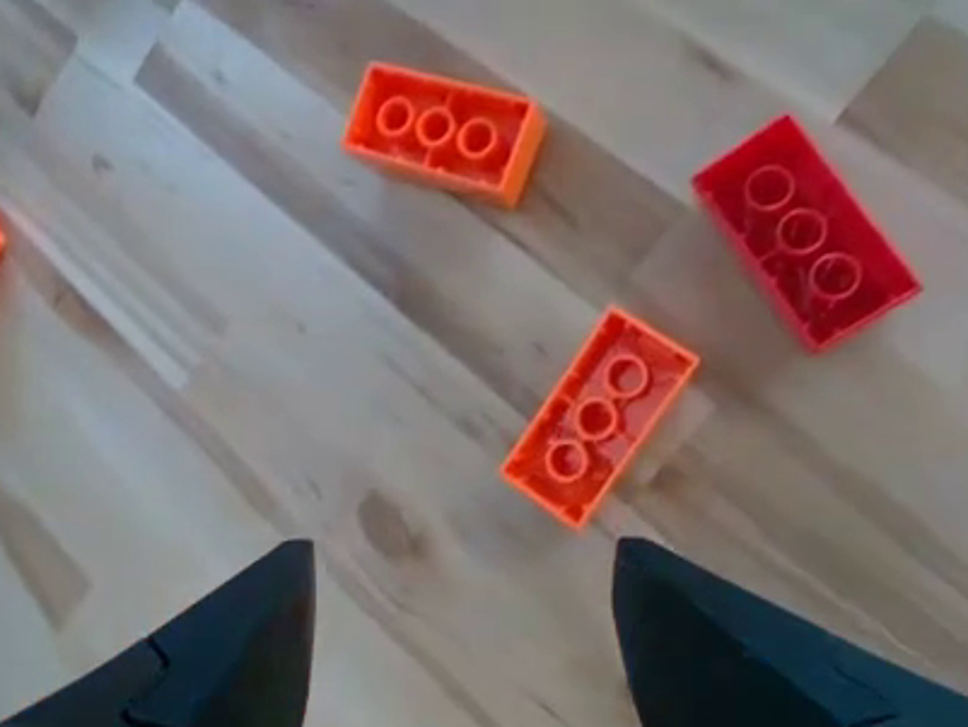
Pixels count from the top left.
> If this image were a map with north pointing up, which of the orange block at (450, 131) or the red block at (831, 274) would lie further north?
the orange block
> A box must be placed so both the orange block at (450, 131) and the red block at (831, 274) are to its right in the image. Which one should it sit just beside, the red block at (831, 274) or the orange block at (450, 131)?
the orange block
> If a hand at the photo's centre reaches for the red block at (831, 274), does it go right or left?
right
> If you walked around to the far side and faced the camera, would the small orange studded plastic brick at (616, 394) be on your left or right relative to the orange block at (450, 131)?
left
